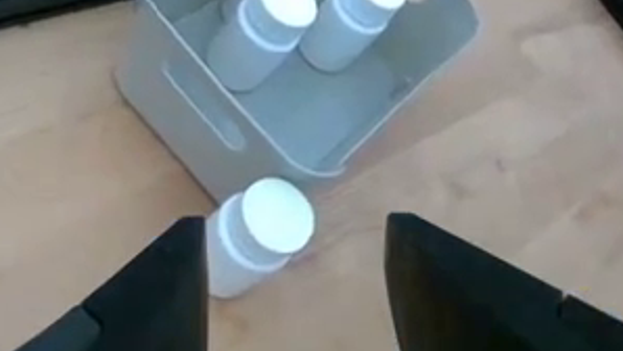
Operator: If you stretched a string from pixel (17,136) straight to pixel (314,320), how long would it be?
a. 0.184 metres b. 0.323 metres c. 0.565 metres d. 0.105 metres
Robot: a
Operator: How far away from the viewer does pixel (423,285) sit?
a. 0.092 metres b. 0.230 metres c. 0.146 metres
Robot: a
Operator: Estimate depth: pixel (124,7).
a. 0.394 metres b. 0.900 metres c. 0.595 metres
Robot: a
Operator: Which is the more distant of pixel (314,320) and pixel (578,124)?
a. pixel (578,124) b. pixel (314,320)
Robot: a
